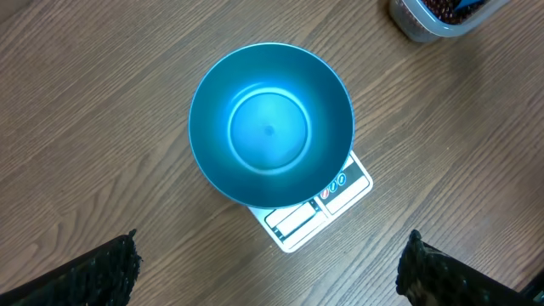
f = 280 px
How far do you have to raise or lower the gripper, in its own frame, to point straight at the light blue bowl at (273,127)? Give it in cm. 4.9 centimetres down
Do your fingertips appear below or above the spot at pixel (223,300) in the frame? above
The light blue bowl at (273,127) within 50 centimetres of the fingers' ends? yep
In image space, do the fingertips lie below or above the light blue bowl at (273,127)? below
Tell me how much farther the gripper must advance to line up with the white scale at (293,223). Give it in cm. about 21.4 centimetres
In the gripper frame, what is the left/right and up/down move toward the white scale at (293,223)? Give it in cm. 2.7 centimetres right, then 17.0 centimetres down
